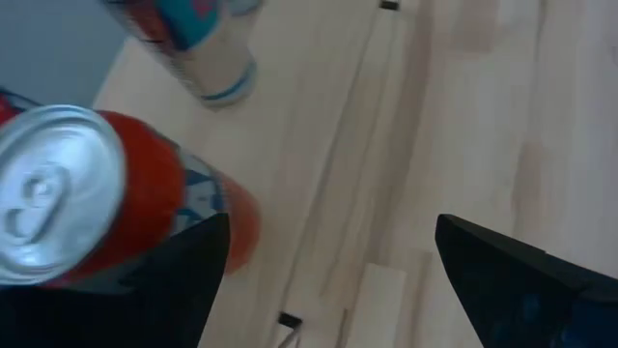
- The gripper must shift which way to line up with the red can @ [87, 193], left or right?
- left
